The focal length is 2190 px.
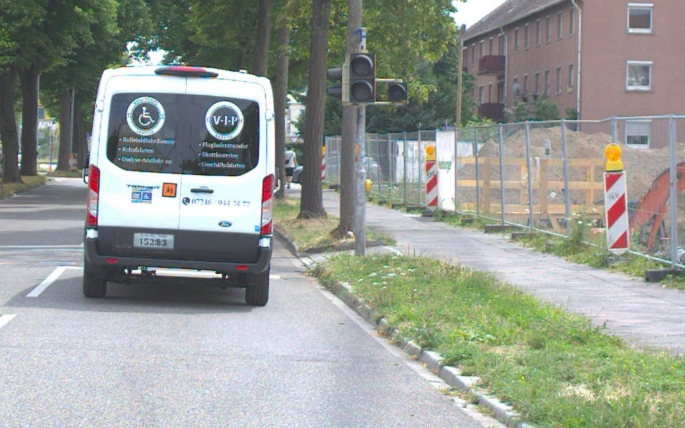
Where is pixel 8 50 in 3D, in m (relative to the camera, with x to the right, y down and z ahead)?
(-9.70, -4.72, 63.24)

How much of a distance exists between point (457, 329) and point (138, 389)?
14.7 feet

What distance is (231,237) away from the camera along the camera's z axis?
22144 millimetres

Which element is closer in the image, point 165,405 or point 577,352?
point 165,405

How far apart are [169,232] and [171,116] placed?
1.17 m

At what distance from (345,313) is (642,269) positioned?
6.39m

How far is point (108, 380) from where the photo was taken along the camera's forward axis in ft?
49.7

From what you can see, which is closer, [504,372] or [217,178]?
[504,372]

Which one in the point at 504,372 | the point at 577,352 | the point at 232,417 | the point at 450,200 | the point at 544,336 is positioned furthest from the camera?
the point at 450,200

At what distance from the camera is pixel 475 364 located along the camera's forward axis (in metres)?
16.6

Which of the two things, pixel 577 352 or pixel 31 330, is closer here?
pixel 577 352

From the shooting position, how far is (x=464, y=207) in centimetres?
4892

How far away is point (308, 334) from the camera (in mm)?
20792

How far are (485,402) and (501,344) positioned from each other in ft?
9.84

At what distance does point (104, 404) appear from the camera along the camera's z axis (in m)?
13.7

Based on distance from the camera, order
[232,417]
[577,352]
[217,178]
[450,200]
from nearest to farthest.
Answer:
[232,417] → [577,352] → [217,178] → [450,200]

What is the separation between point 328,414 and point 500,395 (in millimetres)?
1674

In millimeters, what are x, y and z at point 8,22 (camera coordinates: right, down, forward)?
(-9661, -5523, 63043)

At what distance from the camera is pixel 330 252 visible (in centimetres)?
3567

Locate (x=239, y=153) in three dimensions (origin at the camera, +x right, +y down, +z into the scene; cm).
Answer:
(-104, -61, 2219)

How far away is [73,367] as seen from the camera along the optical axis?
1599 cm

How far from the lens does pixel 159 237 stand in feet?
72.3

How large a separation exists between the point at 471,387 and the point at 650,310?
25.0ft
